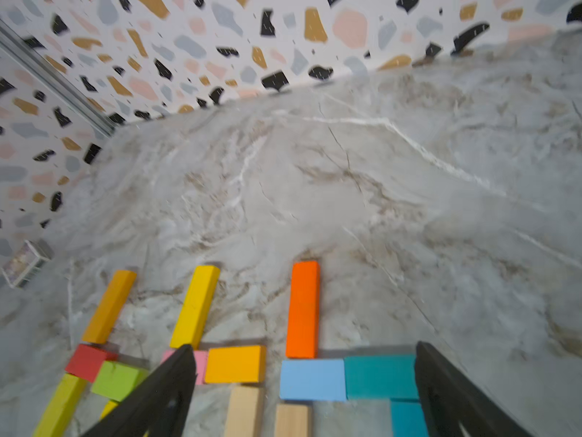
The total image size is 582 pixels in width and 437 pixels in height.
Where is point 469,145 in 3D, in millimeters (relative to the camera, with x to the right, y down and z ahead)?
(219, -83, 284)

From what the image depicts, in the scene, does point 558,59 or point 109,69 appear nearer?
point 558,59

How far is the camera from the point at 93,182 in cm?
58.5

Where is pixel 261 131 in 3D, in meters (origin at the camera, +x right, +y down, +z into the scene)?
(-0.051, -0.146, 0.447)

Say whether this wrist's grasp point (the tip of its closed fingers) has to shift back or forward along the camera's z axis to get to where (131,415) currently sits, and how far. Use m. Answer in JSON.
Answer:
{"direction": "back", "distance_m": 0.029}

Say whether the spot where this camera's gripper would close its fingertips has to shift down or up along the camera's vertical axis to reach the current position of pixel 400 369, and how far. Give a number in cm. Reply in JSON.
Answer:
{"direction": "down", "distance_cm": 6.6}

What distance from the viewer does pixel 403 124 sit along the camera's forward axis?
1.106 ft

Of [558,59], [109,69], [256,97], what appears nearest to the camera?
[558,59]

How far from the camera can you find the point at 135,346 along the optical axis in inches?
12.64

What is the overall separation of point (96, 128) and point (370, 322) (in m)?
0.83

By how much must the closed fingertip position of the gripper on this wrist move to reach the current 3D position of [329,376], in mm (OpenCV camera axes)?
(27, 79, 118)

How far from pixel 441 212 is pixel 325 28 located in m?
0.34

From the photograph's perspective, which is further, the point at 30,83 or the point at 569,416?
the point at 30,83

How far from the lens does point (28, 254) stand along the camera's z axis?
1.603 feet

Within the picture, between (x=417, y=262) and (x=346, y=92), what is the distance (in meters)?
0.30

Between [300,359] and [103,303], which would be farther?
[103,303]

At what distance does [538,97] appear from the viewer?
0.926ft

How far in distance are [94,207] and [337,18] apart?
1.866 feet

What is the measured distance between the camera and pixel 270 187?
371 millimetres

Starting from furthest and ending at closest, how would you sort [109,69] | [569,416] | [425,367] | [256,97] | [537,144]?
[109,69] > [256,97] > [537,144] > [569,416] > [425,367]

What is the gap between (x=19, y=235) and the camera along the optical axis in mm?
579

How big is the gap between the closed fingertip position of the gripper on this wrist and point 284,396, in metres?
0.16

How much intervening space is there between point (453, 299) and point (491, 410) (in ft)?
0.61

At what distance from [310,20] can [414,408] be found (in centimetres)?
49.7

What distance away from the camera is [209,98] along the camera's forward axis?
0.58m

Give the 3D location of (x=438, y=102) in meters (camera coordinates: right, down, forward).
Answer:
(0.211, -0.154, 0.335)

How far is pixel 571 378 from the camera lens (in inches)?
6.53
